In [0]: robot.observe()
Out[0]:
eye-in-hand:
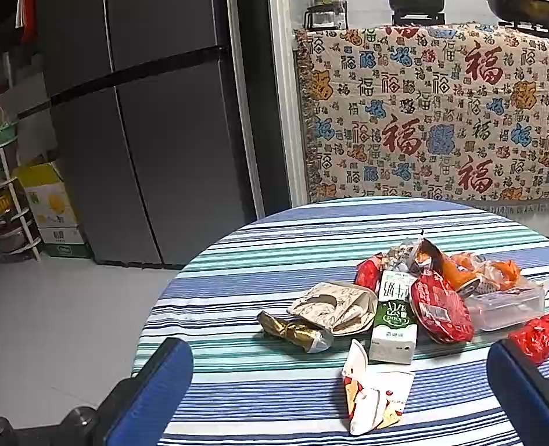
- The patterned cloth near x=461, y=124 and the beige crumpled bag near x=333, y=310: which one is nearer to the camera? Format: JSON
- {"value": "beige crumpled bag"}
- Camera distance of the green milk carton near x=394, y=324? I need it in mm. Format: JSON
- {"value_mm": 354}
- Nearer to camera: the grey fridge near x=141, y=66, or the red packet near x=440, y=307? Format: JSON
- {"value": "red packet"}
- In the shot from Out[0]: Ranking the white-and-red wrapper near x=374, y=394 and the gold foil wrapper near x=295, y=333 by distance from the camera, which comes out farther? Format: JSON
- {"value": "gold foil wrapper"}
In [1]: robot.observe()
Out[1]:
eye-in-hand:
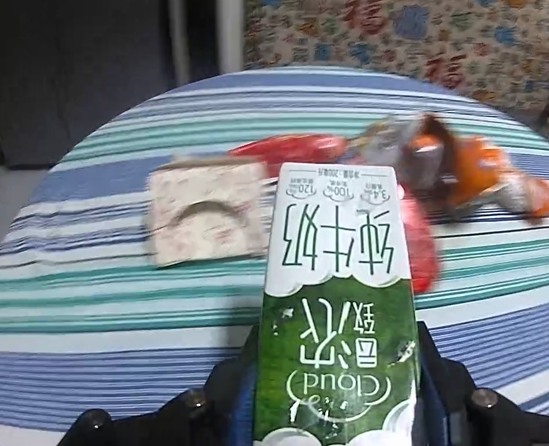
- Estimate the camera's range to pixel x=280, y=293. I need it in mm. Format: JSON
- {"value_mm": 107}
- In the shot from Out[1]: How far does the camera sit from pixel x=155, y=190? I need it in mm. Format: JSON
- {"value_mm": 235}
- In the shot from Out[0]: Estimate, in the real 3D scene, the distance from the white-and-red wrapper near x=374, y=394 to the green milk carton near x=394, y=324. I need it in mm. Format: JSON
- {"value_mm": 84}
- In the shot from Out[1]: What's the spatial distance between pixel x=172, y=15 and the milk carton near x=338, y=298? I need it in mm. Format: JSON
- {"value_mm": 952}
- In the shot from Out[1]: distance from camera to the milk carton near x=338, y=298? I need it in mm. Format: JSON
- {"value_mm": 104}
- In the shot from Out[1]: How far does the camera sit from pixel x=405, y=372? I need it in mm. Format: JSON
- {"value_mm": 87}
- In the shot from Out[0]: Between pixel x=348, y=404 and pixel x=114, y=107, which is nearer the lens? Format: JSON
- {"value": "pixel x=348, y=404"}
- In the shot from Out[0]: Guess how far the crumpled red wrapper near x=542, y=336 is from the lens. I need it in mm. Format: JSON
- {"value_mm": 289}
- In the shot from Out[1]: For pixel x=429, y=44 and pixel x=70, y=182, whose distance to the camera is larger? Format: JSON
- {"value": "pixel x=429, y=44"}
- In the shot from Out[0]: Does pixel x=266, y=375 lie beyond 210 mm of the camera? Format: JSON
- {"value": true}
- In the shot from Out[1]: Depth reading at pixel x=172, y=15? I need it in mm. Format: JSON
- {"value_mm": 800}
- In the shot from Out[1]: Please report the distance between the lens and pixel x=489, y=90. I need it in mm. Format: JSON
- {"value_mm": 839}
